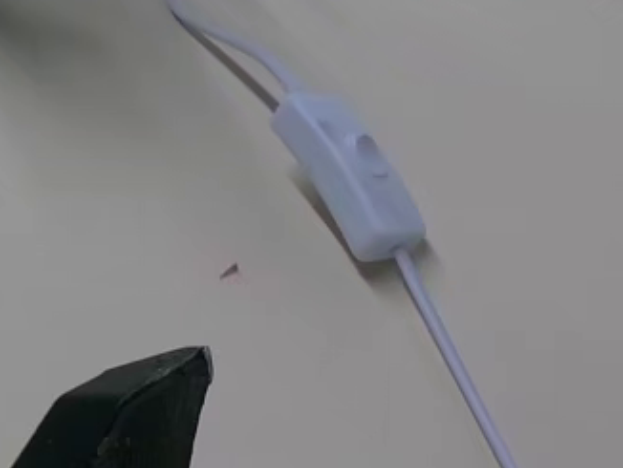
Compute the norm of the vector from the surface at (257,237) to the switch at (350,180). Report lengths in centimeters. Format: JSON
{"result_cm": 3.9}

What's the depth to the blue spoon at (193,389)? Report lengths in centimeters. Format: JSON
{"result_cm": null}

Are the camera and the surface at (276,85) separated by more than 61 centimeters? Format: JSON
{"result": false}

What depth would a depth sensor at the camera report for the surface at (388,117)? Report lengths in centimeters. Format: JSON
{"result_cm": 28.3}

